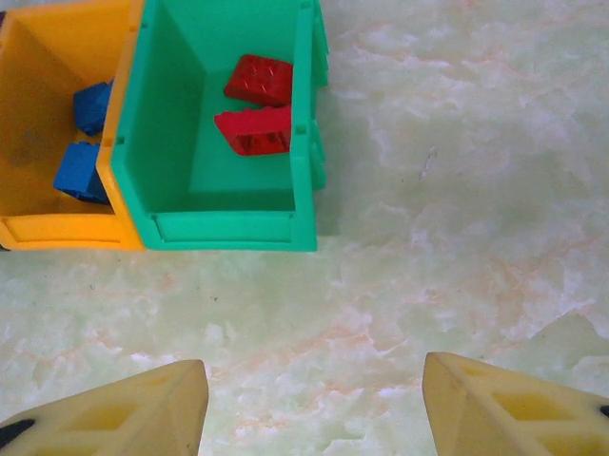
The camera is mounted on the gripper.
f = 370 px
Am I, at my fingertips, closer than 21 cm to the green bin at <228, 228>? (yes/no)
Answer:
yes
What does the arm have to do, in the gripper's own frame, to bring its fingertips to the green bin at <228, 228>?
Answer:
left 5.2 cm, then down 2.8 cm, then forward 14.8 cm
